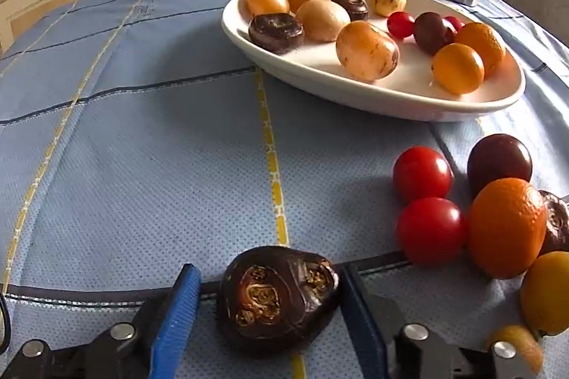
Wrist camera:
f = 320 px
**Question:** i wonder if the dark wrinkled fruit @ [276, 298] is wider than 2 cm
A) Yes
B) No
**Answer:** A) Yes

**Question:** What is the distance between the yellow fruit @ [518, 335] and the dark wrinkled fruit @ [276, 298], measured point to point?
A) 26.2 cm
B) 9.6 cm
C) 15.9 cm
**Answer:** B) 9.6 cm

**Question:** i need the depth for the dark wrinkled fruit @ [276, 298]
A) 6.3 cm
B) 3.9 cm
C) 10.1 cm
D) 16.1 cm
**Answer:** C) 10.1 cm

